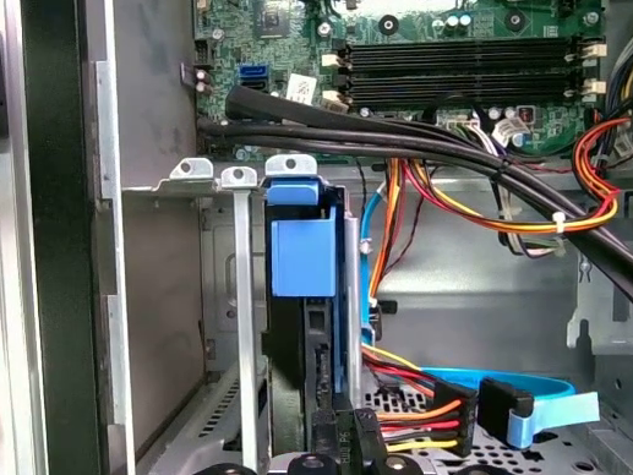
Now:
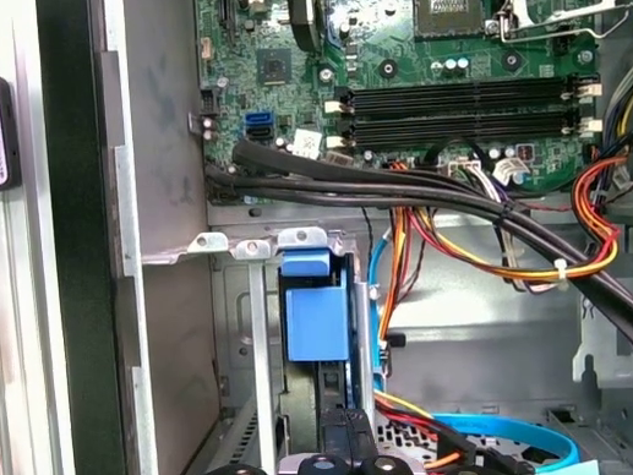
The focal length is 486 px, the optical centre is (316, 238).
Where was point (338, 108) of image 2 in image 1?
[335, 62]
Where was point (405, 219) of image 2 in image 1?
[400, 172]
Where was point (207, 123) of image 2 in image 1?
[200, 74]
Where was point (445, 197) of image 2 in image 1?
[441, 149]
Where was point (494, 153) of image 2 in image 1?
[493, 114]
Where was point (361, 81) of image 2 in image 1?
[360, 37]
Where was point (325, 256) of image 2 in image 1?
[314, 185]
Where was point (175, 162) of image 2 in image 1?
[165, 109]
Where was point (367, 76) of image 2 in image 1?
[367, 32]
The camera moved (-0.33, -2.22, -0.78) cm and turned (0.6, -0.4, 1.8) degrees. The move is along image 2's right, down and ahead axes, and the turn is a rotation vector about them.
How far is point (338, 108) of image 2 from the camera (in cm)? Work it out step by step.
In image 1: (335, 62)
Lens distortion: small
Without the rotation = (335, 62) rotated by (-0.6, 0.4, -1.8) degrees = (333, 67)
Shift in y = 67 - 108 = -41 px
Pixels from centre = 67 - 238 = -171 px
Depth = (focal length * move down - pixels from centre * move ahead) / shift = (486 * (-2.22) - (-171) * (-0.78)) / (-41) = (-1078.92 - 133.38) / (-41) = -1212.3 / (-41) = 29.6 cm
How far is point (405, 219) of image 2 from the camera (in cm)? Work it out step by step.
In image 1: (400, 172)
Lens distortion: small
Without the rotation = (400, 172) rotated by (-0.6, 0.4, -1.8) degrees = (401, 174)
Shift in y = 174 - 219 = -45 px
Pixels from centre = 174 - 238 = -64 px
Depth = (focal length * move down - pixels from centre * move ahead) / shift = (486 * (-2.22) - (-64) * (-0.78)) / (-45) = (-1078.92 - 49.92) / (-45) = -1128.84 / (-45) = 25.1 cm
